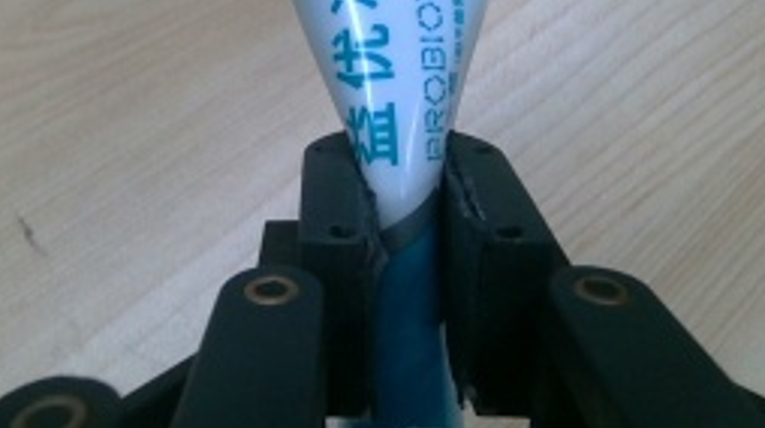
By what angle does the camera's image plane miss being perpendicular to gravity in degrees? 8°
